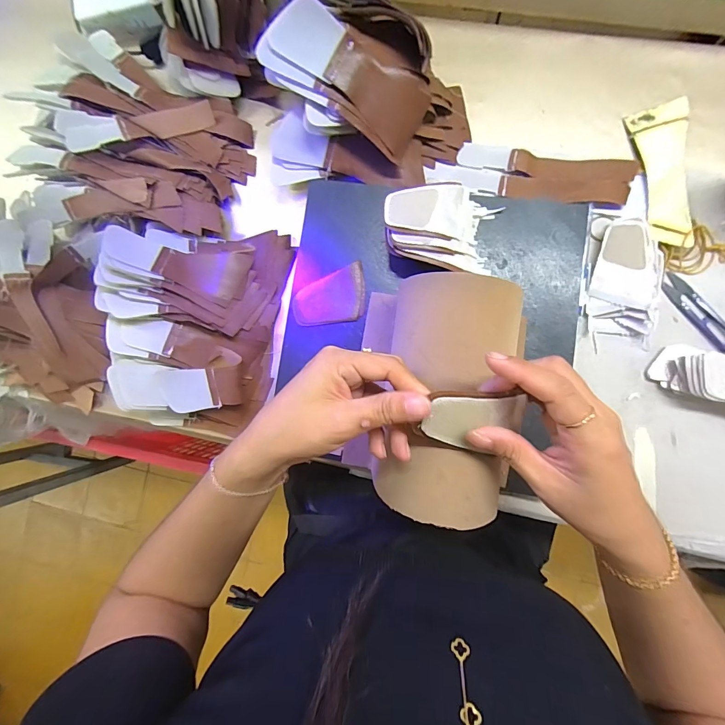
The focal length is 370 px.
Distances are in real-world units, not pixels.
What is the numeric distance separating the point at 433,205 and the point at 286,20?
206 millimetres

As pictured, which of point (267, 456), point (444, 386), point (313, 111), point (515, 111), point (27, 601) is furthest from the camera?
point (27, 601)

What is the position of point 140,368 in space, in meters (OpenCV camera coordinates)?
(-0.239, 0.006, 0.392)

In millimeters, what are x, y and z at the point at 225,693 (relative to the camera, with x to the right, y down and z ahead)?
(-69, 167, 184)

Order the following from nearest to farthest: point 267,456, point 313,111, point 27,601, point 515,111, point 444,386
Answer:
point 267,456 → point 444,386 → point 313,111 → point 515,111 → point 27,601

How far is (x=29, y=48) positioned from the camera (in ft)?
1.612

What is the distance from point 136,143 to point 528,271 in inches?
18.07

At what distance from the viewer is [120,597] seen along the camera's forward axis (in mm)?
287

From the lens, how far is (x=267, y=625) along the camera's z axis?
21.7 centimetres

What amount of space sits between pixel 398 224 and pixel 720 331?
347 mm

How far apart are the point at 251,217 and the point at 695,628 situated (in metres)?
0.544

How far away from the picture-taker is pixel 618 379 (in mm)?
388

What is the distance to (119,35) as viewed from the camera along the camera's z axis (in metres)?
0.451

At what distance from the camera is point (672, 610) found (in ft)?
0.791

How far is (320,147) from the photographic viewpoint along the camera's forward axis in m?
0.393

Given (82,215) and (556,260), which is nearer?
(556,260)

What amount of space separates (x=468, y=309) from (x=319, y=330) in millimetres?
189

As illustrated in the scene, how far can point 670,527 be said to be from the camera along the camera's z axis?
1.239ft

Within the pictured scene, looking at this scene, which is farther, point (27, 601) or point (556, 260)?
point (27, 601)

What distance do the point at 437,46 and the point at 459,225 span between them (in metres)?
0.234

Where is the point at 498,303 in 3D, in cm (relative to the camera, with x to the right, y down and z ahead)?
(9.9, -4.3, 26.5)

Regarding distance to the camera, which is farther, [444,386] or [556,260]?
[556,260]

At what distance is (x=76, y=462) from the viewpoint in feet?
3.819
